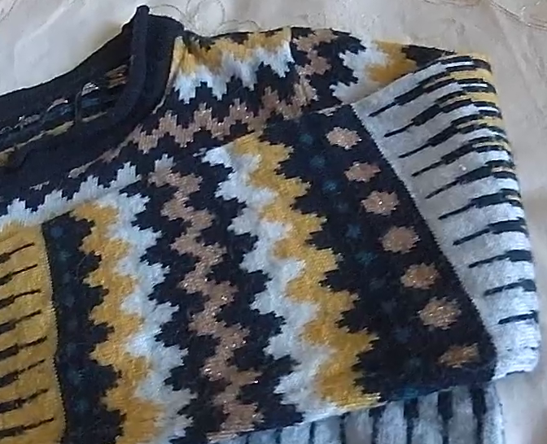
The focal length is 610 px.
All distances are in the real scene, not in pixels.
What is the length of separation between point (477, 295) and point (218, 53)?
168mm

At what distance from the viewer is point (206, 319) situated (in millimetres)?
215

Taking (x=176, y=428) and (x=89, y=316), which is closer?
(x=176, y=428)

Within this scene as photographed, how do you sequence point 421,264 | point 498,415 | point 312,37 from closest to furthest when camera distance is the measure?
point 498,415, point 421,264, point 312,37

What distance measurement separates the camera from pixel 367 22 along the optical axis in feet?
0.93

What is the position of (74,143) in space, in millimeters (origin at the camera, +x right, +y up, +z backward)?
(-94, 40, -280)

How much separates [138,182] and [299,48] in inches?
3.89

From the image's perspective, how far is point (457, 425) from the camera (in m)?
0.18

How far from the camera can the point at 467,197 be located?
21.8cm

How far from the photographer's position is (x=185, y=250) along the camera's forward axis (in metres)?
0.23

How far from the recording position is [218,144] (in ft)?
0.87

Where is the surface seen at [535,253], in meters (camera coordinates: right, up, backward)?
(0.098, -0.008, -0.212)

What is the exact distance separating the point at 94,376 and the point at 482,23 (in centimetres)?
23.3

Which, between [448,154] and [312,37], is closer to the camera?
[448,154]

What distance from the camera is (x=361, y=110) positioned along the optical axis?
25.6 cm

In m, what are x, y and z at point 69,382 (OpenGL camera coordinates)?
(-0.076, -0.059, -0.211)

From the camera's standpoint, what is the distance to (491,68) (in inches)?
9.88

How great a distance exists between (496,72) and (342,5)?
8.6cm

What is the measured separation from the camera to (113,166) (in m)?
0.27

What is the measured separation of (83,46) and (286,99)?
13.2 centimetres

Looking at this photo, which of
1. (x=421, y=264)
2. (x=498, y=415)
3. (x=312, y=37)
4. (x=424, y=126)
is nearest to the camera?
(x=498, y=415)

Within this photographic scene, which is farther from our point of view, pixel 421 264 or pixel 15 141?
pixel 15 141
